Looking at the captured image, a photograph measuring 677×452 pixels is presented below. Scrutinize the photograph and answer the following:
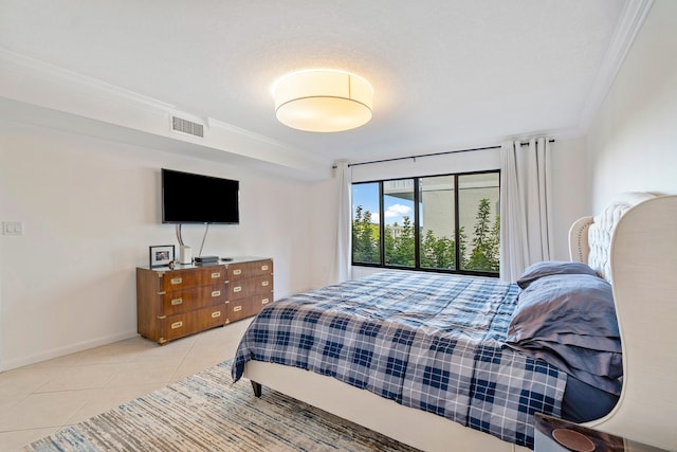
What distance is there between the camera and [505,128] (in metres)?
3.78

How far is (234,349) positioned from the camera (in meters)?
3.14

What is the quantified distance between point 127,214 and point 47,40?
185 centimetres

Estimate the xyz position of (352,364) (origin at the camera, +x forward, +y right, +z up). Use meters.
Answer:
(1.75, 0.08, -0.80)

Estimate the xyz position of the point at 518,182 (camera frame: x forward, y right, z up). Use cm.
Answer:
(402, 241, 58)

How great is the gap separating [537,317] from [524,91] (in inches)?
89.1

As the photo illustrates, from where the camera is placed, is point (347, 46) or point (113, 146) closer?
point (347, 46)

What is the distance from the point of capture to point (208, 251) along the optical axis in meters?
4.25

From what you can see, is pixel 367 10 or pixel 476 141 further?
pixel 476 141

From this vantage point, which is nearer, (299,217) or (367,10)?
(367,10)

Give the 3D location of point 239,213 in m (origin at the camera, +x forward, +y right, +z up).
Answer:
(4.62, -1.51, 0.19)

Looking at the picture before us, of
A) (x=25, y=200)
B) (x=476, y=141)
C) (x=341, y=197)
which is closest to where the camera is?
(x=25, y=200)

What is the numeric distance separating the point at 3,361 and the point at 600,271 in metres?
4.80

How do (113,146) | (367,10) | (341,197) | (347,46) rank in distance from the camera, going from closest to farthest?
(367,10), (347,46), (113,146), (341,197)

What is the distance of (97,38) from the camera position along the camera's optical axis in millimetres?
2008

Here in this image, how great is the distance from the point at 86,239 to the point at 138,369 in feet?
4.93

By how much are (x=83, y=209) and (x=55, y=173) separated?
40cm

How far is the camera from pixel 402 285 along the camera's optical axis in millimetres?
2969

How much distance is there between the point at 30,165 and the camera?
9.22 feet

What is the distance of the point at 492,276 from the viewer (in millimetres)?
4402

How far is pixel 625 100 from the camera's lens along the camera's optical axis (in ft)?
7.11

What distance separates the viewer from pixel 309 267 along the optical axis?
6.07m

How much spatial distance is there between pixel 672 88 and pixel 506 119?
2.10 m
